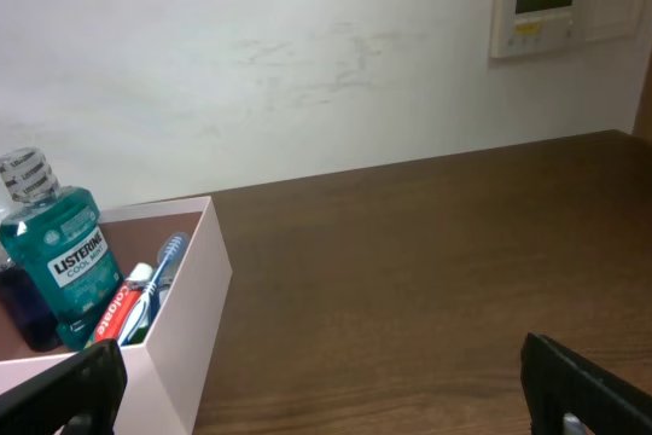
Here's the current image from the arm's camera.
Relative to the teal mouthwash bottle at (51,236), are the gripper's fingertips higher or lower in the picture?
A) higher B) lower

B) lower

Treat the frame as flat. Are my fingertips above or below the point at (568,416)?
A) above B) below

A) above

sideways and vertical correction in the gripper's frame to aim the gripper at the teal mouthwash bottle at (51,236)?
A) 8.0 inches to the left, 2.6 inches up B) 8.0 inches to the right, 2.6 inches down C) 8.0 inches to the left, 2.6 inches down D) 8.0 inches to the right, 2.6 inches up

C) 8.0 inches to the left, 2.6 inches down

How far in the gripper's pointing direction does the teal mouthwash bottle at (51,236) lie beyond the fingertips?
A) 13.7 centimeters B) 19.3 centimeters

B) 19.3 centimeters

